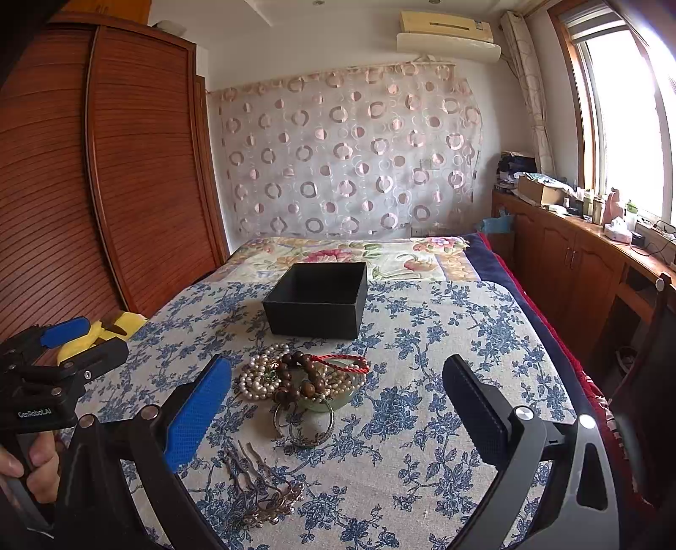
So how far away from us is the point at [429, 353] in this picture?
Approx. 0.30 m

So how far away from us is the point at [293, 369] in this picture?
Approx. 0.29 m

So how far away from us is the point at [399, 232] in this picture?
Approx. 2.21 m

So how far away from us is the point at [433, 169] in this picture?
Approx. 1.89 m

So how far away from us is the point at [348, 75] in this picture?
Approx. 1.62 m

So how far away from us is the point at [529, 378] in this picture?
Approx. 0.23 m

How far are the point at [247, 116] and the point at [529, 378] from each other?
Approx. 2.51 m

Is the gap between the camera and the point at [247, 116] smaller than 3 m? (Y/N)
Y

